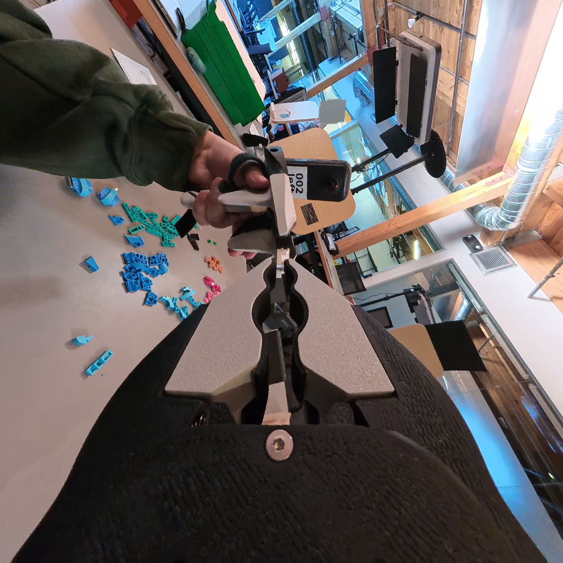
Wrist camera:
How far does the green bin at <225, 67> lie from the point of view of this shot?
0.74 m

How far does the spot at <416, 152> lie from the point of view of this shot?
4.98 m

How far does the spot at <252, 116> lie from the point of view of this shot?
0.86 m

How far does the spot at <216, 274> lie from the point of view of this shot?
0.57 m

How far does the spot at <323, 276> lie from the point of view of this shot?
2.14 m

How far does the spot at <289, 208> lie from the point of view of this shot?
0.17 m

